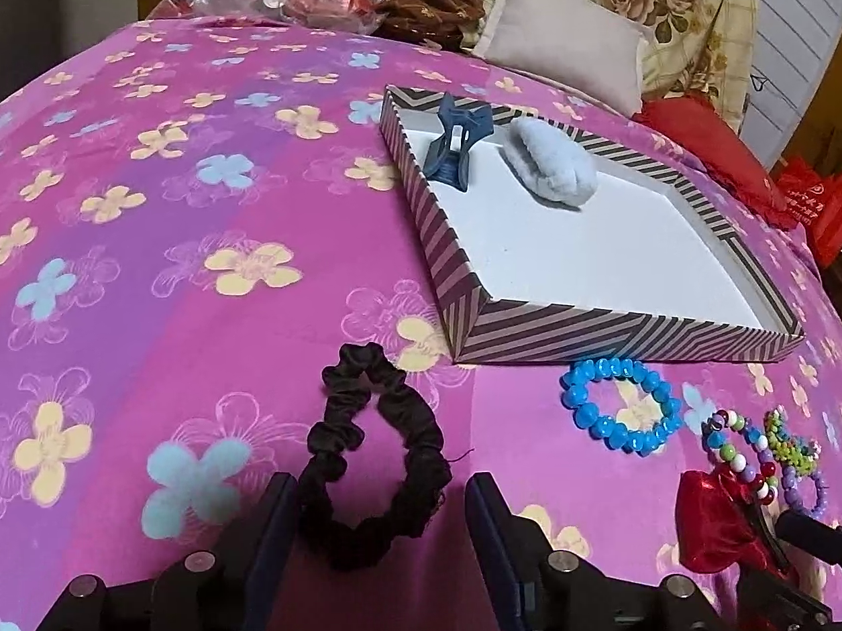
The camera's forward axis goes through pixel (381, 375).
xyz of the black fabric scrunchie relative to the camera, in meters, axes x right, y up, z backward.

(-0.010, -0.050, -0.112)

